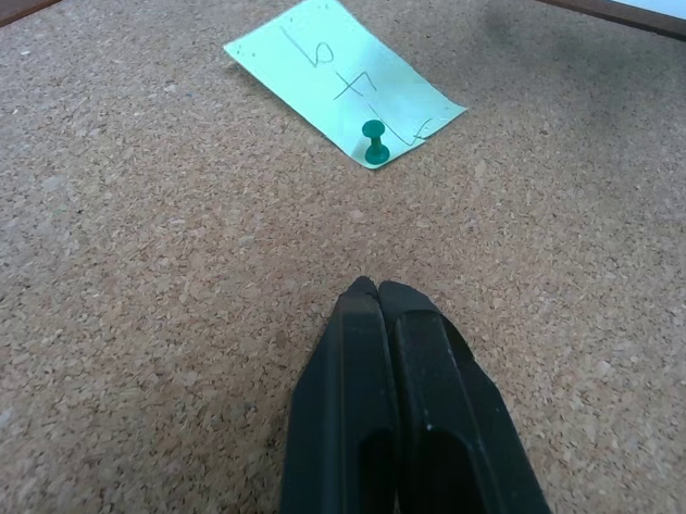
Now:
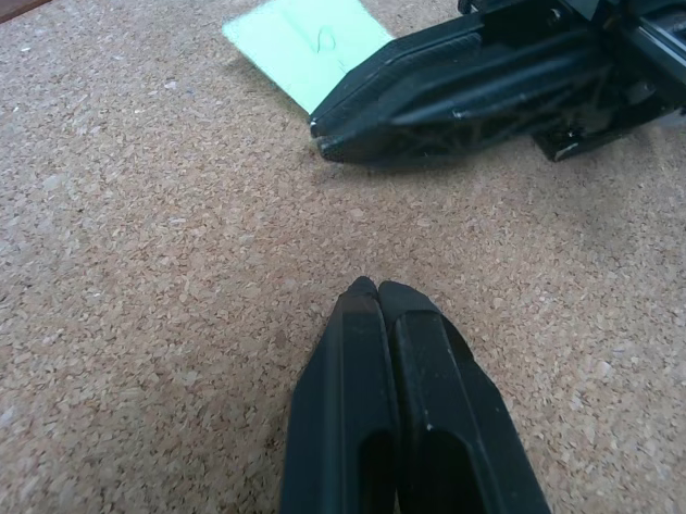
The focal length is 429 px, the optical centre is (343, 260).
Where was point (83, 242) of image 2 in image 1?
[82, 243]
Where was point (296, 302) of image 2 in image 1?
[296, 303]
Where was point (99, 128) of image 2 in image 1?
[98, 131]
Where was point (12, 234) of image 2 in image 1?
[11, 235]
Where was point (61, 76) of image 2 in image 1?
[60, 79]
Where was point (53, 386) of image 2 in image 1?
[52, 387]
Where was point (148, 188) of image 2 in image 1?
[147, 190]
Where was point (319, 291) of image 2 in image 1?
[319, 292]
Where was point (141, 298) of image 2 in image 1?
[141, 298]
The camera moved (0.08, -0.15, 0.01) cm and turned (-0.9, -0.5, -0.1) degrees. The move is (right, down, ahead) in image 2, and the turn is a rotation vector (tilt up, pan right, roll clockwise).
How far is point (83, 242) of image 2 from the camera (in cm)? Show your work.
Match in image 1: (82, 243)
Lens distortion: small
With the camera's turn undone = (82, 243) rotated by (0.9, 0.5, 0.1) degrees = (87, 236)
Parallax in y = 236 - 242 = -6 px, too small to triangulate
Depth by eye: about 10.9 cm
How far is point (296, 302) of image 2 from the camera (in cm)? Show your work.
Match in image 1: (296, 303)
Lens distortion: small
With the camera's turn undone = (296, 303) rotated by (0.9, 0.5, 0.1) degrees = (300, 296)
Parallax in y = 296 - 302 = -6 px, too small to triangulate
Depth by eye: about 10.4 cm
